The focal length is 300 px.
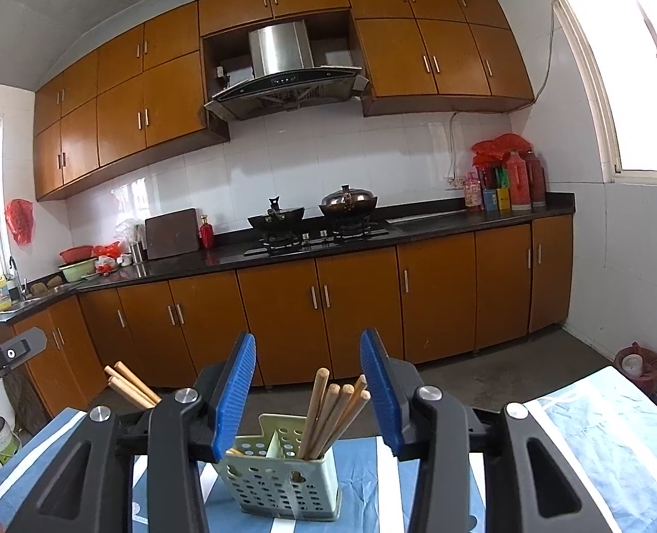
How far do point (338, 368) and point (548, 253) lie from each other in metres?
1.32

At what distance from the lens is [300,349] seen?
1.46 metres

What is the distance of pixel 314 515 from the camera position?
0.27 metres

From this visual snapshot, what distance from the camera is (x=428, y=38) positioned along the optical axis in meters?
1.29

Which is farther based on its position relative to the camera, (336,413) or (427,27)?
(427,27)

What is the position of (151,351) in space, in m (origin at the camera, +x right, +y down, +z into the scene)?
(-1.003, 0.497, 1.459)

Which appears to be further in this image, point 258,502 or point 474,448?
point 258,502

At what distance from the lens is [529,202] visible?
147.5cm

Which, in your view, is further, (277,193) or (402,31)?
(277,193)

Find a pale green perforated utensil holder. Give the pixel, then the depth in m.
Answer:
[283,478], 0.246 m

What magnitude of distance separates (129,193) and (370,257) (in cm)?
178.1

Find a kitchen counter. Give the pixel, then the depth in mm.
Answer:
(358, 238), 1415 mm

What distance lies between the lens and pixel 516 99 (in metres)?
1.39

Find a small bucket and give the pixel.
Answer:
(3, 439)

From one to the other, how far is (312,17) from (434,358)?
2.04 metres

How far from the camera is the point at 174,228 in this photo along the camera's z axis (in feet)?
5.92

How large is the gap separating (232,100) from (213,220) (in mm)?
807

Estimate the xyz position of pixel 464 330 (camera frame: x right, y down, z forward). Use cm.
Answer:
(72.1, 33.7, 144.9)

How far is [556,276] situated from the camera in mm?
1378

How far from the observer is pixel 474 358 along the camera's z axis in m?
1.51
